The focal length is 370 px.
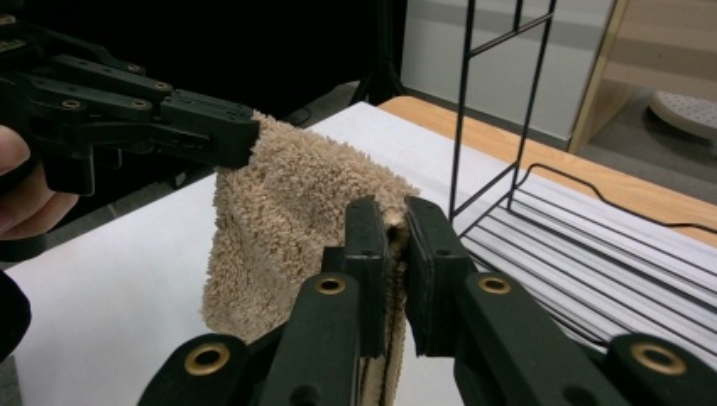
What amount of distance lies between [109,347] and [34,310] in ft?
0.336

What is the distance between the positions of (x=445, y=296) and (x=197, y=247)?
360mm

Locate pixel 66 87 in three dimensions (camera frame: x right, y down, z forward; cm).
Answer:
(-11.3, -4.5, 14.1)

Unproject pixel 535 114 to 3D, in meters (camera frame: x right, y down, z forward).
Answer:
(0.706, -0.352, 1.457)

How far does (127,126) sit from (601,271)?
1.187ft

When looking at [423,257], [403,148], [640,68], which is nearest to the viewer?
[423,257]

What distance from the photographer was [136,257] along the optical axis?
0.379 m

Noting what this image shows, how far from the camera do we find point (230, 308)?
170mm

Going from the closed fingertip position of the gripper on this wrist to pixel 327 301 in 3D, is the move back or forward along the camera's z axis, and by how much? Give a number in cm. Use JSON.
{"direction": "back", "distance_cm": 4.9}

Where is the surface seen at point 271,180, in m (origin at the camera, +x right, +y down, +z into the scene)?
(-0.036, -0.009, 0.155)

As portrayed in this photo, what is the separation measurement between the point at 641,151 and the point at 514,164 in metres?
1.482

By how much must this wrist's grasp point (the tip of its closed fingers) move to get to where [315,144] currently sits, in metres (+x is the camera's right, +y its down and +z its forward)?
(-0.027, -0.031, 0.043)

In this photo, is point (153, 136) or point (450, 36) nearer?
point (153, 136)

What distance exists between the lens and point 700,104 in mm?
1447

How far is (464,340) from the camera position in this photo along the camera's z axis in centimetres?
7.2

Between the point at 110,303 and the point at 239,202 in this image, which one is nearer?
the point at 239,202

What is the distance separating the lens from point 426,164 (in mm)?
460

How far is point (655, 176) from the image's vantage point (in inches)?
52.04

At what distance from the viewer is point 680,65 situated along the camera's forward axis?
1.090m

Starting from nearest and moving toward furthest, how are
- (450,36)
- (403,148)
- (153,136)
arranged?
(153,136), (403,148), (450,36)

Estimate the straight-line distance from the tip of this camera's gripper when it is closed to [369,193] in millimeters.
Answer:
11

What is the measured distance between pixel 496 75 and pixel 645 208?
4.079 feet

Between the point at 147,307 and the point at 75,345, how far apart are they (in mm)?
59

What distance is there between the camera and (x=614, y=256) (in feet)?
1.079

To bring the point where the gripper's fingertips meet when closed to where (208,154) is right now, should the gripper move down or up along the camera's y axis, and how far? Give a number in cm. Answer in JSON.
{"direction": "up", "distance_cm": 2.7}

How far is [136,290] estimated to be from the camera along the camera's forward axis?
34.7cm

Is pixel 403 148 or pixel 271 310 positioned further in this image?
pixel 403 148
